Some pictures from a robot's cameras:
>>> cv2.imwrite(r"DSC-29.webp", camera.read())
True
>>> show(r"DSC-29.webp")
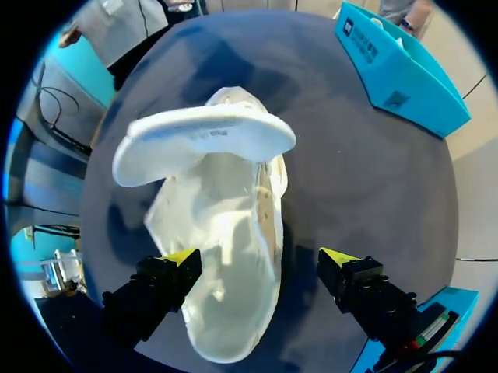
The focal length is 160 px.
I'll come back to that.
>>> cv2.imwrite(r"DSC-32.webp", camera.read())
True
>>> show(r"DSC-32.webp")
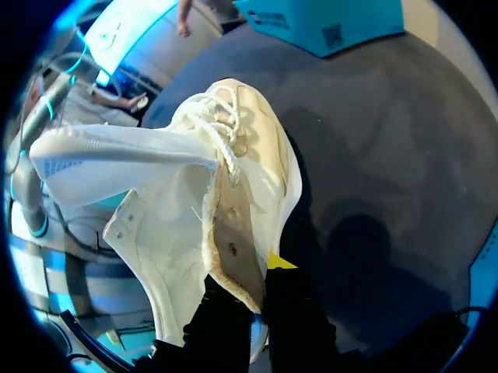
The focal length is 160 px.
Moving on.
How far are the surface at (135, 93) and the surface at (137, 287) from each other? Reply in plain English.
In the real scene, the surface at (135, 93) and the surface at (137, 287) are separated by 1982 millimeters, point to point.
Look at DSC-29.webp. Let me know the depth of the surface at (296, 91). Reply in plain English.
Along the camera's viewing axis, the surface at (296, 91) is 236 millimeters out.
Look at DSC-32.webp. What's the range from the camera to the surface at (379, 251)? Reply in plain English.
From the lens, the surface at (379, 251) is about 130 millimeters away.
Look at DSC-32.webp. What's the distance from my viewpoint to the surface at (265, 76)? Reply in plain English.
Measured from the camera, the surface at (265, 76) is 258 millimeters away.
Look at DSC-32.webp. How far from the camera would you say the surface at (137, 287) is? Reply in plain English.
The surface at (137, 287) has a depth from the camera of 458 millimeters.
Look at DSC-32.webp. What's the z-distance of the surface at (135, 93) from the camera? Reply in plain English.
The z-distance from the camera to the surface at (135, 93) is 1237 millimeters.
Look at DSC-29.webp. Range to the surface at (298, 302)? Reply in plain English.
The camera is separated from the surface at (298, 302) by 175 millimeters.
